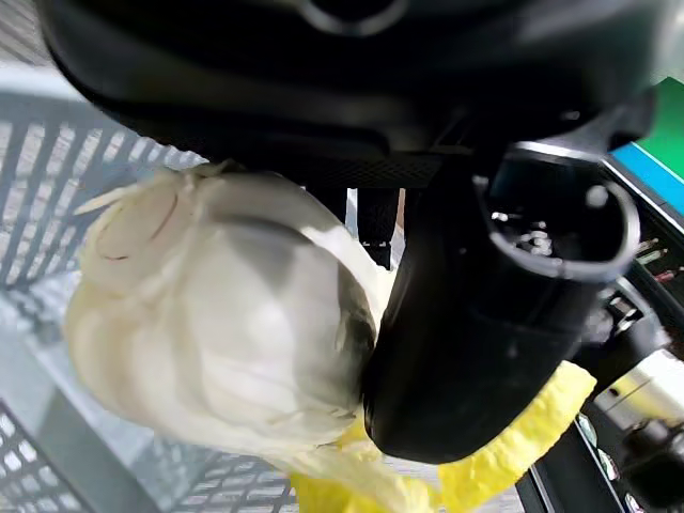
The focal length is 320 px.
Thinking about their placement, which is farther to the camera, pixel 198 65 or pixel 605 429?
pixel 605 429

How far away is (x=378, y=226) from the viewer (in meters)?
0.150

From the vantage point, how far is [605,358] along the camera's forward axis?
7.64 inches

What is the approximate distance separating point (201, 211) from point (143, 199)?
0.66 inches

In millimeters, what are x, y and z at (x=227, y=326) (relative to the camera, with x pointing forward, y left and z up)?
(67, 27, -12)

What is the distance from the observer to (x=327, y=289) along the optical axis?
0.242ft

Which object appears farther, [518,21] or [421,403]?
[421,403]

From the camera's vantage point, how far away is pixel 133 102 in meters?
0.051

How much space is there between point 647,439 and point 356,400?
191 millimetres

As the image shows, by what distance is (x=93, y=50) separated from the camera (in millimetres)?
44

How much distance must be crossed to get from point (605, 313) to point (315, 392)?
7.94 inches

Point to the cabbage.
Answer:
(215, 320)

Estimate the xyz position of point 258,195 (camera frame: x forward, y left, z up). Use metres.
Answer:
(0.071, 0.022, 0.016)

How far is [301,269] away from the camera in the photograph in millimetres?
71

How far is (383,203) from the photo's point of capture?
138mm

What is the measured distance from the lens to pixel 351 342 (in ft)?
0.246

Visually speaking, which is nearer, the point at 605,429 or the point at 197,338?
the point at 197,338

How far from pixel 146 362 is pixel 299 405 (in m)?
0.034
